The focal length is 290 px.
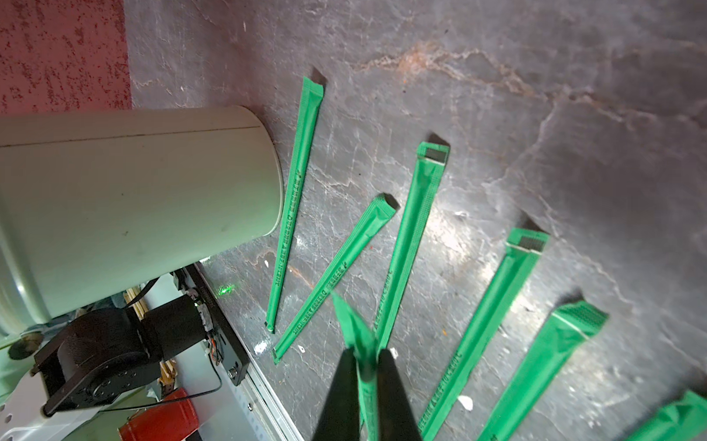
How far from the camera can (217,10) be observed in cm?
22.2

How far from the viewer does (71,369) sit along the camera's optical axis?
0.311 metres

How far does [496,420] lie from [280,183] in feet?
0.631

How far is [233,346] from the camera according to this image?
1.254 ft

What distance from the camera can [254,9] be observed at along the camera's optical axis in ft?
0.636

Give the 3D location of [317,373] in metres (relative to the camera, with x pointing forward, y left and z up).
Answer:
(0.274, 0.031, -0.126)

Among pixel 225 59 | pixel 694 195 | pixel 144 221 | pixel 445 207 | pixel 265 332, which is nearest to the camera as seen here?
pixel 694 195

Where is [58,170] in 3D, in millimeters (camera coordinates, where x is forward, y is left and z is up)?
(143, 136, 22)

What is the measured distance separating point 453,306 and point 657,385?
7.7 cm

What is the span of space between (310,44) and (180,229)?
5.09 inches

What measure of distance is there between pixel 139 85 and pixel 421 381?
0.454 meters

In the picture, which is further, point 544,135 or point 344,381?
point 544,135

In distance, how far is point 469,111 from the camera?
4.68 inches

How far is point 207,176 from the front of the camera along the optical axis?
188 millimetres

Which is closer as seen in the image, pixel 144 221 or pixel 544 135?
pixel 544 135

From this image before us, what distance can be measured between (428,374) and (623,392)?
0.308 ft

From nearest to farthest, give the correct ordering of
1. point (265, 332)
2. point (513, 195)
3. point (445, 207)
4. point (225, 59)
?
point (513, 195) → point (445, 207) → point (225, 59) → point (265, 332)

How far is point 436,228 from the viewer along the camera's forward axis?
0.481ft

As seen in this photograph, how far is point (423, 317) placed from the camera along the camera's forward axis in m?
0.169

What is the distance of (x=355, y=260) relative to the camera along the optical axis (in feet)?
0.643

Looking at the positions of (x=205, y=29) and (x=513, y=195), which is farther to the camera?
(x=205, y=29)

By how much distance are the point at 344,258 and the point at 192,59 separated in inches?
8.97

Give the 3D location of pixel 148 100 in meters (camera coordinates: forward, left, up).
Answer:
(0.380, 0.258, 0.143)
